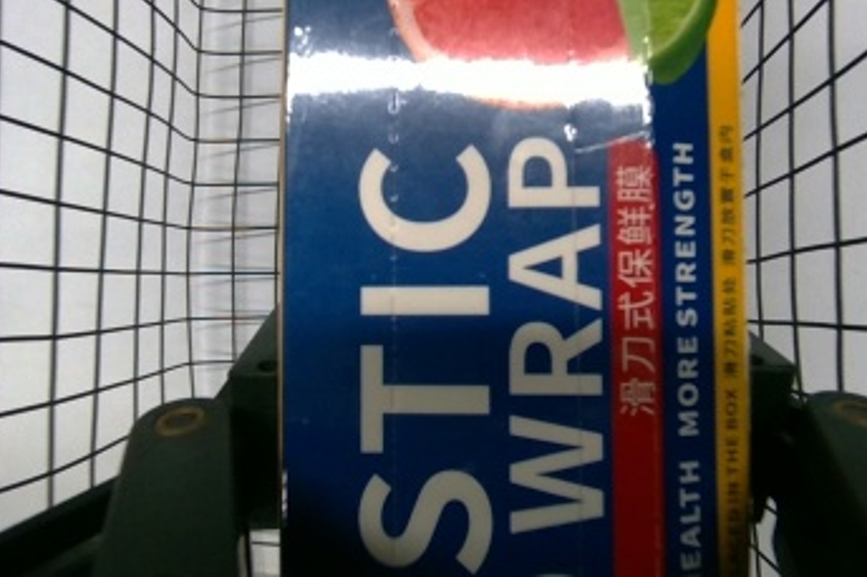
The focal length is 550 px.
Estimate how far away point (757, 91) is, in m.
0.139
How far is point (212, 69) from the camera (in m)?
0.166
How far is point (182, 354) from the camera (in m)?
0.166
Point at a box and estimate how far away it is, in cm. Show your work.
Pixel: (517, 384)
Edges: (286, 273), (742, 273)
Apparent size = 742 - 286 = 456 px
True size: about 4.5 cm
Depth = focal length * true size / apparent size = 550 * 4.5 / 456 = 5.4 cm
